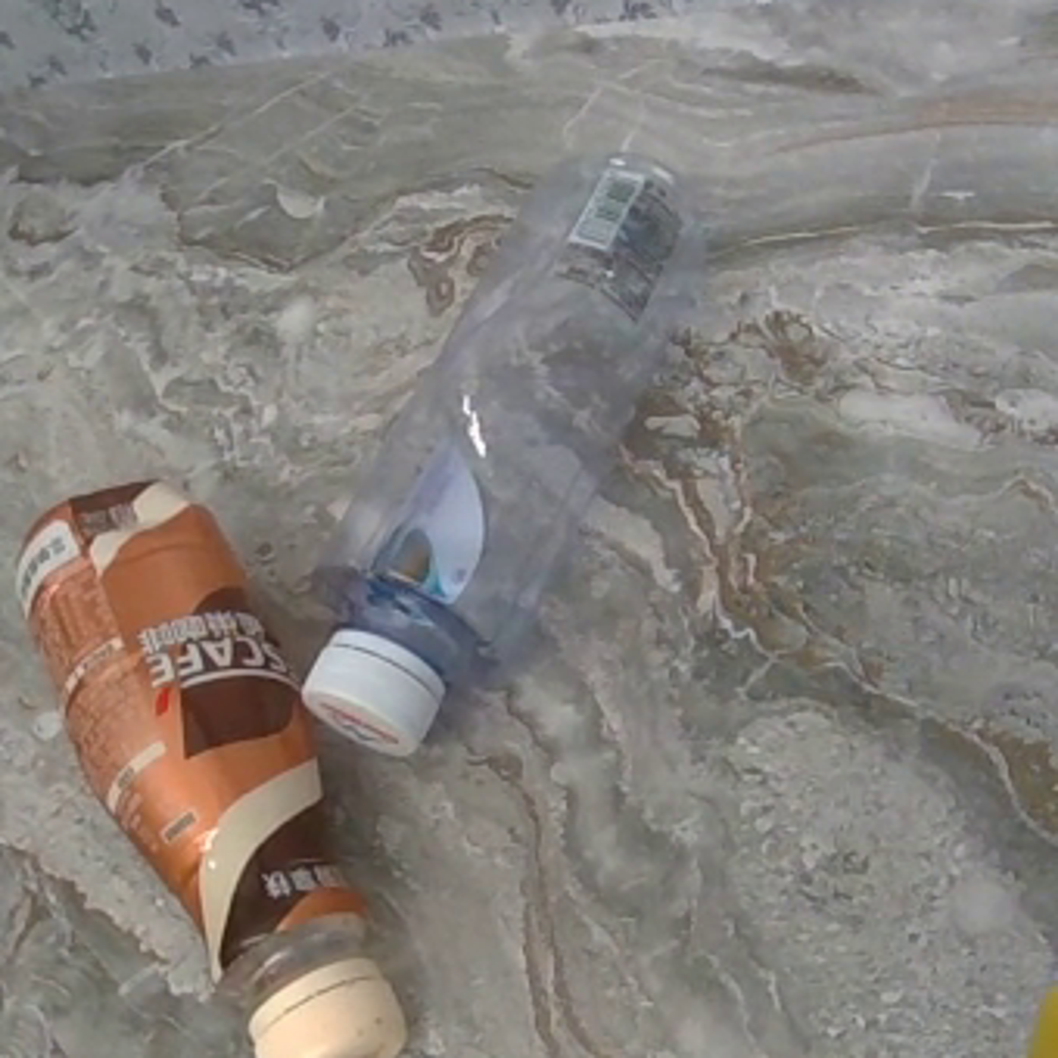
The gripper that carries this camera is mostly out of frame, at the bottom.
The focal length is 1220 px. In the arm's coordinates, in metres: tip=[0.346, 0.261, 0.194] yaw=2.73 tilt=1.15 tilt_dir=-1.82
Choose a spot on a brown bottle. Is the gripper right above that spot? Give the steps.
Brown bottle: pixel (185, 735)
Where the gripper would land: below the image
Gap right in the image ≈ -0.103 m
Gap up in the image ≈ 0.122 m
Image right, in the arm's axes = (cos(yaw), sin(yaw)) = (cos(2.73), sin(2.73)) = (-0.916, 0.400)
Image up, in the arm's axes = (-sin(yaw), cos(yaw)) = (-0.400, -0.916)
Move = gap right * image right + gap up * image up = -0.103 * (-0.916, 0.400) + 0.122 * (-0.400, -0.916) = (0.046, -0.153) m
Goal = tip + move = (0.346, 0.261) + (0.046, -0.153) = (0.392, 0.108) m
Distance to move = sqrt(0.046^2 + (-0.153)^2) = 0.160 m
Lined up (within 0.02 m)? 0.160 >= 0.02, so no
